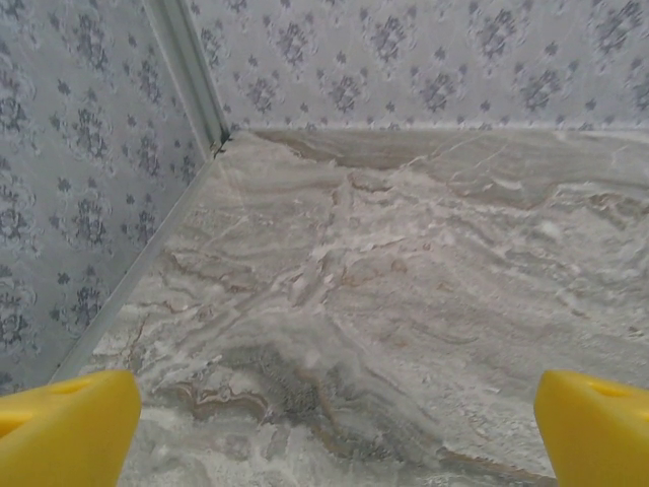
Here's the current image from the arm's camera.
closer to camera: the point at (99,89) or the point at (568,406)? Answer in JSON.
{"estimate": "point at (568,406)"}
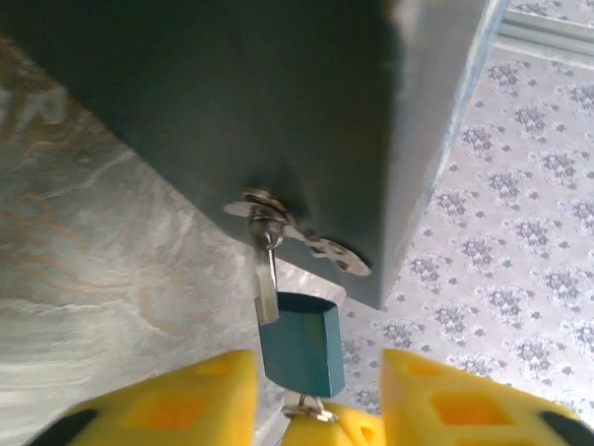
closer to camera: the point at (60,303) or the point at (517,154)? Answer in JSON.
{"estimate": "point at (60,303)"}
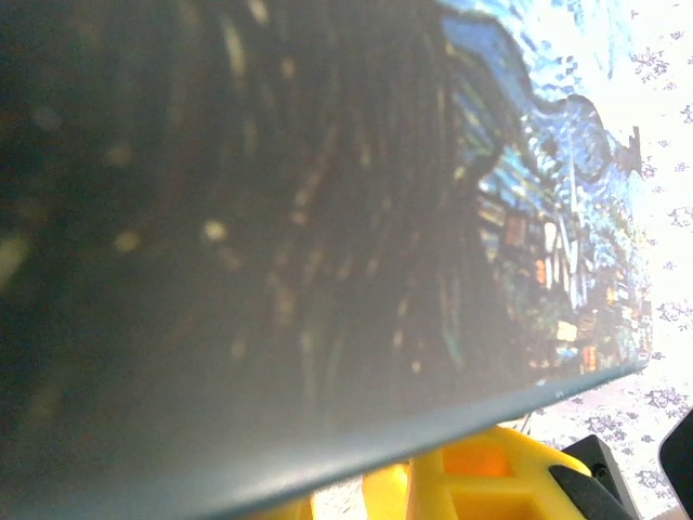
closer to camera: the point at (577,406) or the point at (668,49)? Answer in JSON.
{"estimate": "point at (668,49)"}
